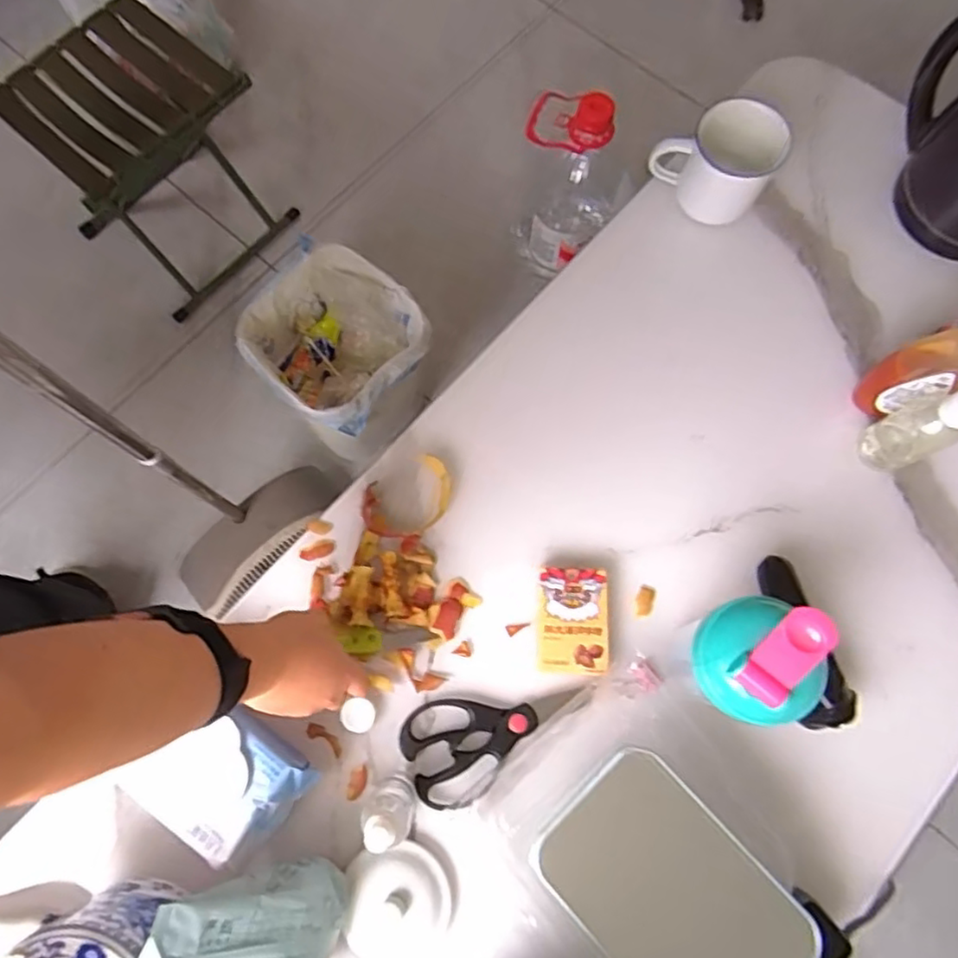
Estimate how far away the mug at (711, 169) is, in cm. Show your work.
Opposite edges: (679, 207), (783, 117)
True size ≈ 15.1 cm
Apparent size = √((783 - 679)² + (207 - 117)²) = 138 px
Focal length ≈ 670 px
Depth = focal length × true size / apparent size = 670 × 15.1 / 138 = 73.3 cm
